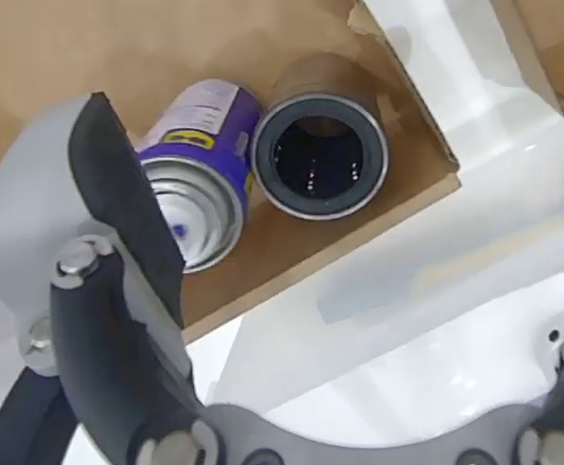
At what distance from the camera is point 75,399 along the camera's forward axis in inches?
3.28

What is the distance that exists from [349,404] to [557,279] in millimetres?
154

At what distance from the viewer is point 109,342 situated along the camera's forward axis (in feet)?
0.282

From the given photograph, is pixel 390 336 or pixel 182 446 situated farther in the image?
pixel 390 336

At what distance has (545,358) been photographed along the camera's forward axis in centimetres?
32.2

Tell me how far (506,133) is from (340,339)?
13.6 centimetres

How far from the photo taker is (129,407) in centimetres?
8.0

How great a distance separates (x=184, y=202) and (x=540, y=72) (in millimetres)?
138

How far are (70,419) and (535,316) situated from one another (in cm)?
27.9

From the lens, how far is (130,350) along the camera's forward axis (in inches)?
3.42

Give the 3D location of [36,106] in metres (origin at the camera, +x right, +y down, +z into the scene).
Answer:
(-0.118, -0.061, 0.261)

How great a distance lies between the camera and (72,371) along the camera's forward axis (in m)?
0.084

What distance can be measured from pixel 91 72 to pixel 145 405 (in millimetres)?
208

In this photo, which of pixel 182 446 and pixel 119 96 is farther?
pixel 119 96

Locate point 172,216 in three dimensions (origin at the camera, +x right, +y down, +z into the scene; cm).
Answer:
(-3.2, -0.5, 16.3)

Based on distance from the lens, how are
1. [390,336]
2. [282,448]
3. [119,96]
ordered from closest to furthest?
[282,448] < [390,336] < [119,96]

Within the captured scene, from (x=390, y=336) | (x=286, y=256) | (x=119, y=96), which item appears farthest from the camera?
(x=119, y=96)

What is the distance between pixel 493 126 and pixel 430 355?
0.153 metres

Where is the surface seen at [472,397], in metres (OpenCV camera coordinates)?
(0.124, 0.109, 0.343)

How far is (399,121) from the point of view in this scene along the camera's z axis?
0.790 ft

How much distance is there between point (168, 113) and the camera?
0.212 metres

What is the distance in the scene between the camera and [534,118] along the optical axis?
9.46 inches

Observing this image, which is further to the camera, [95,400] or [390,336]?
[390,336]
